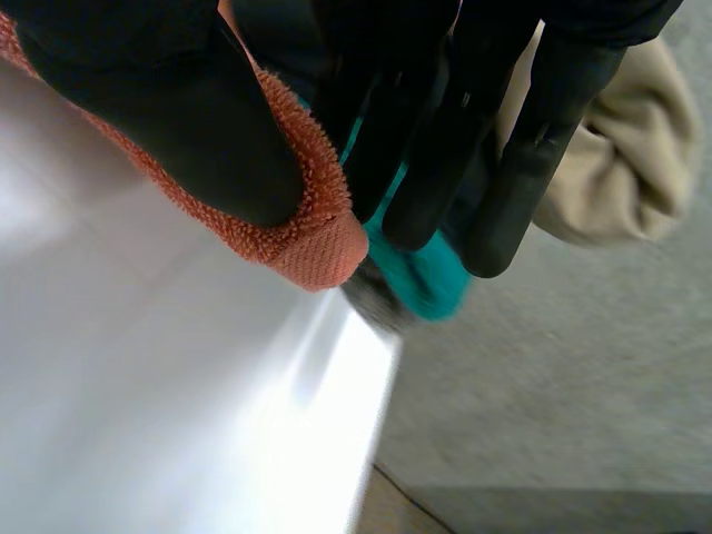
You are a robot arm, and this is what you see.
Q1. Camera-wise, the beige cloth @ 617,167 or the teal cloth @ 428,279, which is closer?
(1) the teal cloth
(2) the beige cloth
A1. 2

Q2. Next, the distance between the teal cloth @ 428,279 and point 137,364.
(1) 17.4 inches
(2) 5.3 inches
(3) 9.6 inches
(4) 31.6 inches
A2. 2

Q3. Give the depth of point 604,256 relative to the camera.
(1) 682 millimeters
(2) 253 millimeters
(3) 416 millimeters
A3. 1

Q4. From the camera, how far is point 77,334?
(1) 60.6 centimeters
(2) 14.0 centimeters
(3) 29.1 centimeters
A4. 2

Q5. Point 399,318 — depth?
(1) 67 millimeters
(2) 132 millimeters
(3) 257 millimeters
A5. 3

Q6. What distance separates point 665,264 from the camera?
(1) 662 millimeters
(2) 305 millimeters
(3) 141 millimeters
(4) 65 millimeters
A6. 1

